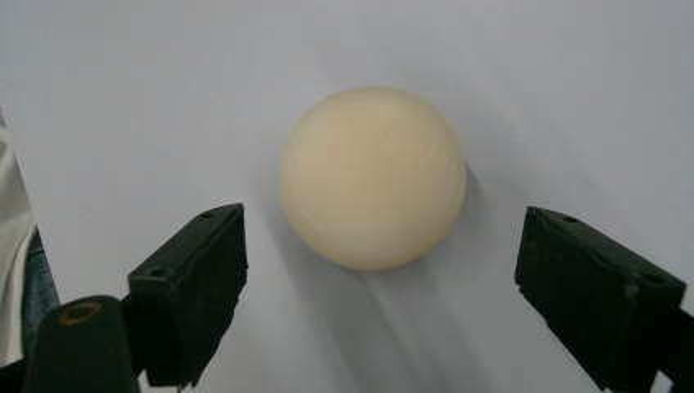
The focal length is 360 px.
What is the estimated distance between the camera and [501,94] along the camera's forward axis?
0.530 ft

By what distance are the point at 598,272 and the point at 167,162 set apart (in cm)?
16.4

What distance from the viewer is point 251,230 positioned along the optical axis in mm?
153

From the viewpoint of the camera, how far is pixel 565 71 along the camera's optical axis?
0.535 feet

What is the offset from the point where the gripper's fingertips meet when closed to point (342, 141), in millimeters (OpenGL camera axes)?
(-10, 25, -11)

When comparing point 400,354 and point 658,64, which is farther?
point 658,64

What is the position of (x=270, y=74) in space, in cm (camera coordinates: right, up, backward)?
(-3.6, 5.8, -17.1)

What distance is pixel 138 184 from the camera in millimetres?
161

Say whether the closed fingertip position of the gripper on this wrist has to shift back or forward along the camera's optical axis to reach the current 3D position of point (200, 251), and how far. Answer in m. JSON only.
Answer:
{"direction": "back", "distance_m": 0.040}

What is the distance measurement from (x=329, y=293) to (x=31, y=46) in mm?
199

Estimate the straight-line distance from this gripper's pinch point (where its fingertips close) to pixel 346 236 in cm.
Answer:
1.3

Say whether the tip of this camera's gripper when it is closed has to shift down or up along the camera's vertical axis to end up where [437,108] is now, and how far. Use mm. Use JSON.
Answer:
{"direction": "up", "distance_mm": 46}

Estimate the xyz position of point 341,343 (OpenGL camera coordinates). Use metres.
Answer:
(-0.002, -0.058, -0.140)

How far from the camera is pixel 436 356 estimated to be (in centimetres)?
13.5

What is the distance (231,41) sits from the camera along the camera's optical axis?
0.177m

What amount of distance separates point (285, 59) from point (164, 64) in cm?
6.1

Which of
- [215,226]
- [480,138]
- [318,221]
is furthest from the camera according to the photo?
[480,138]

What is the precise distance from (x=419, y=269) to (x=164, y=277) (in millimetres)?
103

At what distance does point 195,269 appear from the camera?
0.069m

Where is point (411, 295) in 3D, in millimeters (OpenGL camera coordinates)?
(26, -40, -141)

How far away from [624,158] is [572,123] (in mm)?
26

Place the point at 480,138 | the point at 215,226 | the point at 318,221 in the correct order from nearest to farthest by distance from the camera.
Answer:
1. the point at 215,226
2. the point at 318,221
3. the point at 480,138

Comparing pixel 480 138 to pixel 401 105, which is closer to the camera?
pixel 401 105

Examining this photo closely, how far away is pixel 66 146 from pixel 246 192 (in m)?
0.093

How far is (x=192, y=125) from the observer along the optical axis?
167 millimetres

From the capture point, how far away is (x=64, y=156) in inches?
6.57
